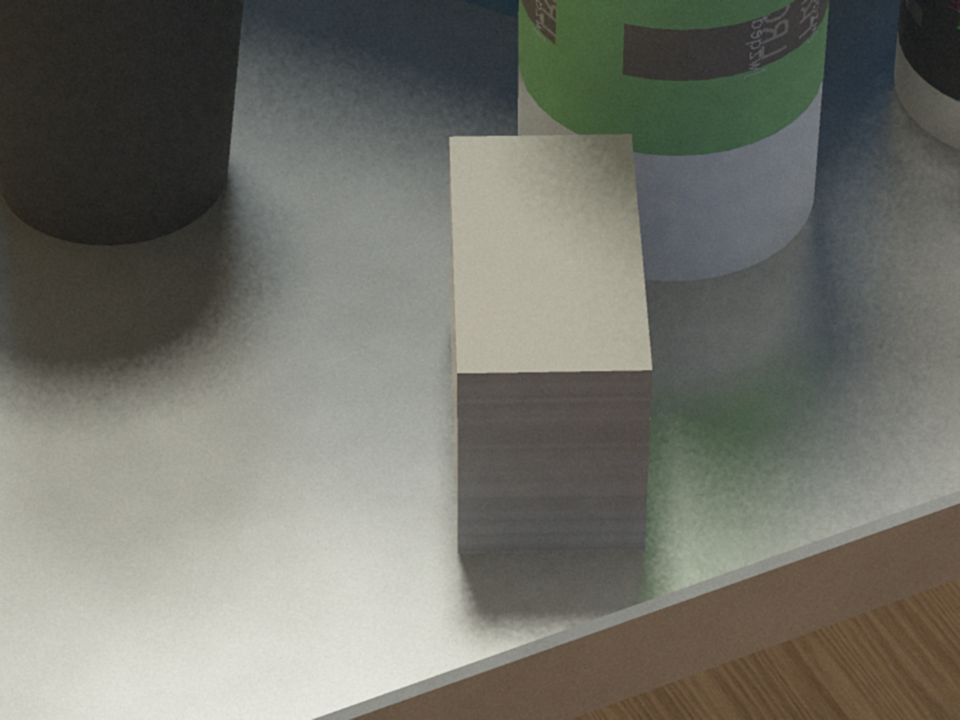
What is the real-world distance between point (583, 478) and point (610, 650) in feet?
0.132

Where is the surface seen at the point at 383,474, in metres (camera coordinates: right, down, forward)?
(-0.023, 0.027, 0.931)

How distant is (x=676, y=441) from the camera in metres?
0.940

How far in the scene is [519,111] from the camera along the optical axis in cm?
99.2

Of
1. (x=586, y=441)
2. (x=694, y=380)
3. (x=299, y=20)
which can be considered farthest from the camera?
(x=299, y=20)

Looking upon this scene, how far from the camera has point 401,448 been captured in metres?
0.938

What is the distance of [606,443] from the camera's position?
88.9 centimetres

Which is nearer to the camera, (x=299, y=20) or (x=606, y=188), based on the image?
(x=606, y=188)

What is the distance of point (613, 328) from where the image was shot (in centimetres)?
88.5

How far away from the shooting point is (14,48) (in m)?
0.949

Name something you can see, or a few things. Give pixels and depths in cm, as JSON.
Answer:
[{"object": "block", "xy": [548, 345], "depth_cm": 88.1}]

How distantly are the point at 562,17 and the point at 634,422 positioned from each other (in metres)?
0.113

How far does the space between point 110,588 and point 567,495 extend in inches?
4.19

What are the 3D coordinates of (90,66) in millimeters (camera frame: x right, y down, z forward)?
(-93, -70, 947)

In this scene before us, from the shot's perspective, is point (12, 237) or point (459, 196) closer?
point (459, 196)

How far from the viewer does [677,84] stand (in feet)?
3.091

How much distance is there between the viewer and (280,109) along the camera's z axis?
40.73 inches

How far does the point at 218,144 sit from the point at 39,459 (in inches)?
4.07
